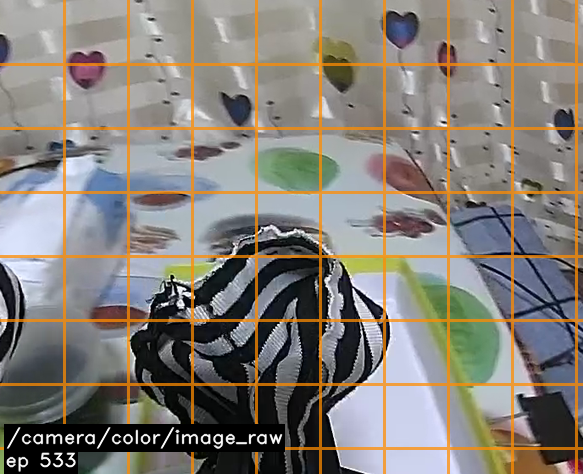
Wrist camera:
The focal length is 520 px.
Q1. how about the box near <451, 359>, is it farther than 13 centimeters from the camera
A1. Yes.

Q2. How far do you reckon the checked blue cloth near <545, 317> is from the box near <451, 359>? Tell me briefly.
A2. roughly 41.5 centimeters

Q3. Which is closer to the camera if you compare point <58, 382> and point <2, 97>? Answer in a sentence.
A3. Point <58, 382> is nearer the lens.

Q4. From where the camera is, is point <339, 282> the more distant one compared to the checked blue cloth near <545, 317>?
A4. No.

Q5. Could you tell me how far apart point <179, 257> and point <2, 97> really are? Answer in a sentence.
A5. I'd say 38.1 centimeters.

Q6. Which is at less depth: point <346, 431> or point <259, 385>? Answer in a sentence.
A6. Point <259, 385> is nearer.

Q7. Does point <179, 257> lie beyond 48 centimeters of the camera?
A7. No.

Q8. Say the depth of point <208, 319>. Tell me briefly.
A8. Roughly 10.8 centimeters from the viewpoint.

